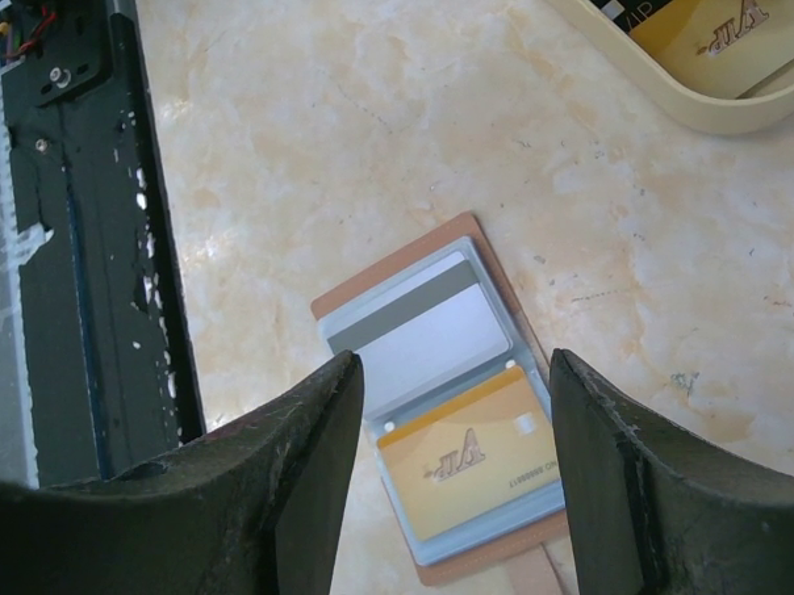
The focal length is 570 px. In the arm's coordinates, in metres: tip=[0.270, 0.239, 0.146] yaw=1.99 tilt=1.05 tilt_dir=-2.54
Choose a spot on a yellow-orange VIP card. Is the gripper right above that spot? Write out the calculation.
Yellow-orange VIP card: at (468, 457)
Spot straight below the gripper: (542, 367)
Error right in the picture ≈ -0.034 m
Error up in the picture ≈ -0.043 m
Picture right, in the arm's axes = (cos(yaw), sin(yaw)) = (cos(1.99), sin(1.99)) = (-0.407, 0.913)
Picture up, in the arm's axes = (-sin(yaw), cos(yaw)) = (-0.913, -0.407)
Move = error right × picture right + error up × picture up = -0.034 × (-0.407, 0.913) + (-0.043) × (-0.913, -0.407) = (0.053, -0.014) m
New position = tip + move = (0.270, 0.239) + (0.053, -0.014) = (0.323, 0.225) m
Distance to move = √(0.053² + (-0.014)²) = 0.055 m
Lined up (within 0.02 m)? 0.055 ≥ 0.02, so no
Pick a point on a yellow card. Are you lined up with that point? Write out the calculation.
Yellow card: at (727, 32)
Spot straight below the gripper: (542, 367)
Error right in the picture ≈ 0.090 m
Error up in the picture ≈ 0.149 m
Picture right, in the arm's axes = (cos(yaw), sin(yaw)) = (cos(1.99), sin(1.99)) = (-0.407, 0.913)
Picture up, in the arm's axes = (-sin(yaw), cos(yaw)) = (-0.913, -0.407)
Move = error right × picture right + error up × picture up = 0.090 × (-0.407, 0.913) + 0.149 × (-0.913, -0.407) = (-0.173, 0.022) m
New position = tip + move = (0.270, 0.239) + (-0.173, 0.022) = (0.097, 0.261) m
Distance to move = √((-0.173)² + 0.022²) = 0.174 m
Lined up (within 0.02 m)? 0.174 ≥ 0.02, so no
